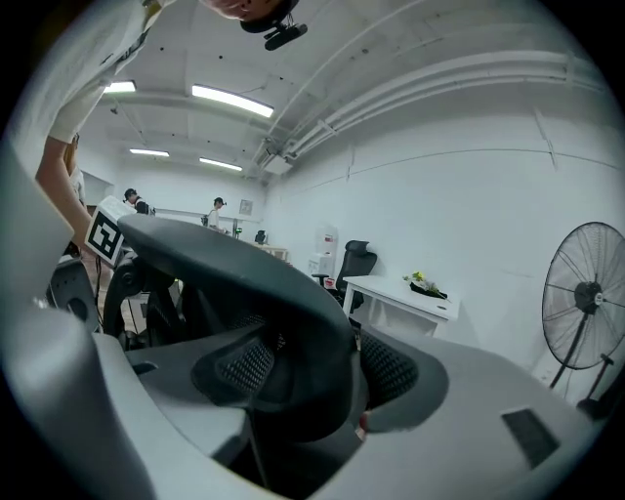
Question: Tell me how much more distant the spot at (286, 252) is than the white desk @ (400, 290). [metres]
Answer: About 2.61 meters.

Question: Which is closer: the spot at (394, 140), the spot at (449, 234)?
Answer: The spot at (449, 234).

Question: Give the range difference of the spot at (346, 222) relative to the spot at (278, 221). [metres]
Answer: About -2.19 meters.

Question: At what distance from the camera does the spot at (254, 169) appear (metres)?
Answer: About 4.90 meters.

